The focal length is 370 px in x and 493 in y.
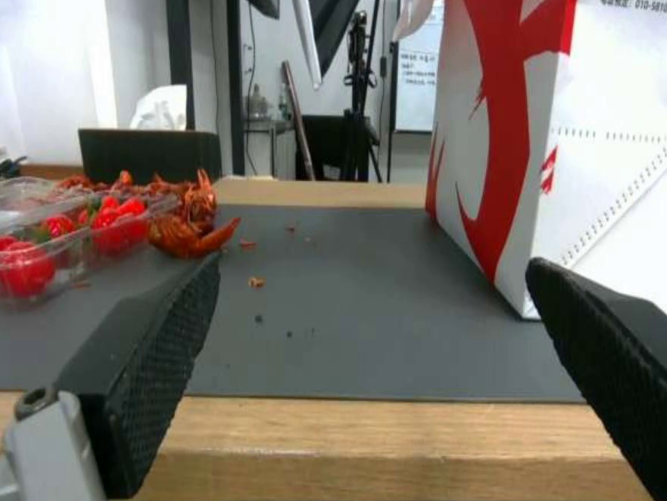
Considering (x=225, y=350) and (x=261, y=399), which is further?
(x=225, y=350)

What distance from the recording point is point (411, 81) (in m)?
2.50

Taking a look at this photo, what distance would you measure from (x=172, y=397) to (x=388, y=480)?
97 millimetres

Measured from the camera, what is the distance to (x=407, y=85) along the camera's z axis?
2503 mm

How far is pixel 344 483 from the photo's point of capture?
0.506ft

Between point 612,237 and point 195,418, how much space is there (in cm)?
26.5

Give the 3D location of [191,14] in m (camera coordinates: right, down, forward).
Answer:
(-0.385, -0.483, 1.011)

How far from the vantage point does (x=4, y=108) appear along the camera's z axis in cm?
78.9

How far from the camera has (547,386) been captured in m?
0.19

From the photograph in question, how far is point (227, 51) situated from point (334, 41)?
38.8cm

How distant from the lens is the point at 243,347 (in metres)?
0.22

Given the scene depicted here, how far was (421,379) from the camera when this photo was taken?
19.5cm

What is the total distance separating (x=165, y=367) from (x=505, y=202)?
25.7 cm

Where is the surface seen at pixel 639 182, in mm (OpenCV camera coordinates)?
(198, -33, 232)

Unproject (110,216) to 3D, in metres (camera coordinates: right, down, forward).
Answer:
(-0.216, -0.025, 0.362)

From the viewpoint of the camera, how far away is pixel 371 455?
5.99 inches

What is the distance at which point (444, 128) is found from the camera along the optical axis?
0.41m

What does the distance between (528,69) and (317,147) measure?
2.60m

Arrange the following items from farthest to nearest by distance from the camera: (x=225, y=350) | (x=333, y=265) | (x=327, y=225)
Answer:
(x=327, y=225), (x=333, y=265), (x=225, y=350)

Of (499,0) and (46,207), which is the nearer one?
(499,0)

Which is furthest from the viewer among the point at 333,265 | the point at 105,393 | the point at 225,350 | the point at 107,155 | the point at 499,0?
the point at 107,155

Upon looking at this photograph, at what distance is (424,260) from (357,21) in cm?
187.3
